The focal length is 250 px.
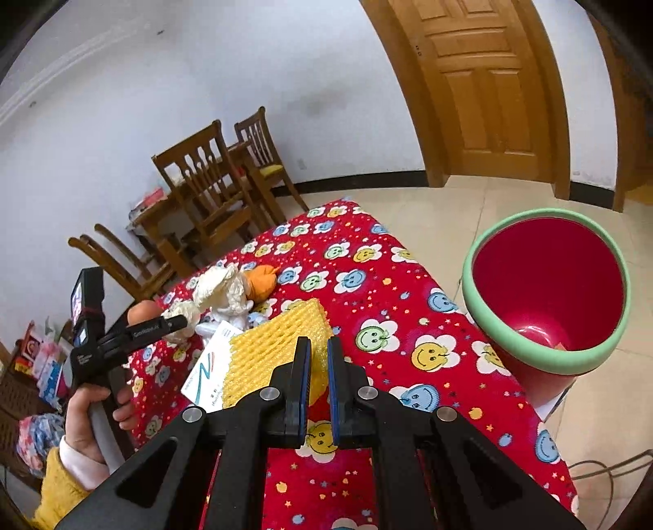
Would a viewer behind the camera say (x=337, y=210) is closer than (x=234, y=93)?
Yes

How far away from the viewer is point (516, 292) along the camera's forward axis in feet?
1.131

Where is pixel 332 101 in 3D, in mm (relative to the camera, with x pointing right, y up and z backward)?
(83, 1259, -1467)

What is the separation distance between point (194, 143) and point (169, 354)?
1.073 meters

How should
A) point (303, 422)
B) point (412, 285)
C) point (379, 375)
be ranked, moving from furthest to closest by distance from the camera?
point (412, 285) → point (379, 375) → point (303, 422)

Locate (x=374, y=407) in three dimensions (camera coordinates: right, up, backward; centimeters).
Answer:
(1.7, -4.0, -7.1)

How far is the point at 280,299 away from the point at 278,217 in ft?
4.608

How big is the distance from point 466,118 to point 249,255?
1621 millimetres

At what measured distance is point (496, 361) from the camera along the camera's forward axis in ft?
0.487

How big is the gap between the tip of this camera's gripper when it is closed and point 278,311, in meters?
0.173

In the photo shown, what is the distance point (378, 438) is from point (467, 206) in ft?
4.927

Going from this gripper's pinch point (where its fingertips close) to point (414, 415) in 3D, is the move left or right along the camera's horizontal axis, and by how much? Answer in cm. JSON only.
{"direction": "right", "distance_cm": 2.9}

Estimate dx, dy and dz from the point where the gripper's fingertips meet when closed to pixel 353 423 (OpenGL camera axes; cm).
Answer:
(0.9, -0.8, 6.0)

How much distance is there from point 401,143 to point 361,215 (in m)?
1.403

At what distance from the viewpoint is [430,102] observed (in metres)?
1.227

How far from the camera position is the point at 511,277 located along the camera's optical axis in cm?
32.8

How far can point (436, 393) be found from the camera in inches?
5.99

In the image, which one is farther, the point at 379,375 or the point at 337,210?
the point at 337,210

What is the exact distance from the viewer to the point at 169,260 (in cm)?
116.2

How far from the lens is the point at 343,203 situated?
1.493 ft

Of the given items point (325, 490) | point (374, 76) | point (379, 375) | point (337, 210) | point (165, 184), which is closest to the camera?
point (325, 490)

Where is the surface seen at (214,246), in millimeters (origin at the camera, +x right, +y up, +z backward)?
(-562, 174, -1245)

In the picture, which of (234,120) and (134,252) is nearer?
(134,252)

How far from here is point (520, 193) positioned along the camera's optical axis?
109.6 centimetres

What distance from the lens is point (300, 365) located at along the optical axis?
0.097 meters

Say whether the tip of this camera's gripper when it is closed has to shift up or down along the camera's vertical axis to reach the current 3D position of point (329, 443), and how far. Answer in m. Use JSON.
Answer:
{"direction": "down", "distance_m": 0.084}

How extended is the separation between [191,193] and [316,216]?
96.0cm
